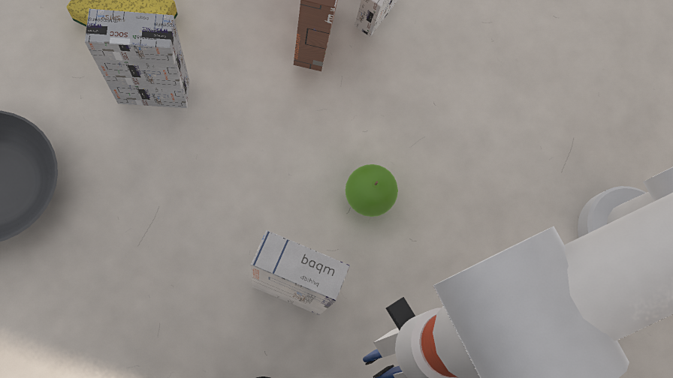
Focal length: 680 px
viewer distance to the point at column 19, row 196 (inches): 32
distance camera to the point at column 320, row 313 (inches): 31
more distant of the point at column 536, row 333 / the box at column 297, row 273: box at column 297, row 273
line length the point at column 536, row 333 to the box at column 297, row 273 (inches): 12
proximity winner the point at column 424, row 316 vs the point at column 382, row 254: point at column 424, row 316
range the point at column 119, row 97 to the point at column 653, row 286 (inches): 26
